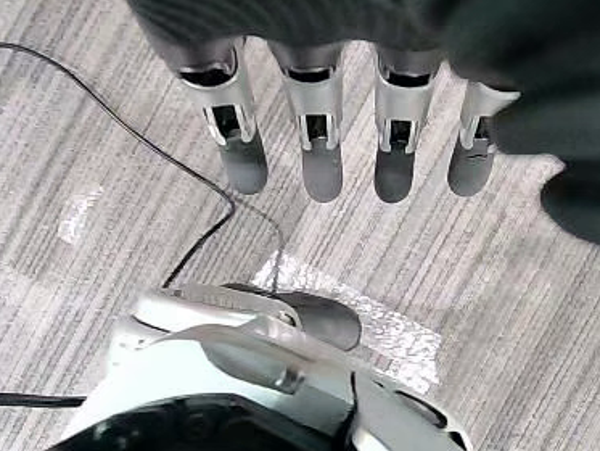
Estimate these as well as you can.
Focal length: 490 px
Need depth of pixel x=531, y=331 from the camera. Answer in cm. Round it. 56
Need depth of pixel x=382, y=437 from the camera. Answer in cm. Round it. 9
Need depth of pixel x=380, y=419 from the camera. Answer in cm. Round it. 10
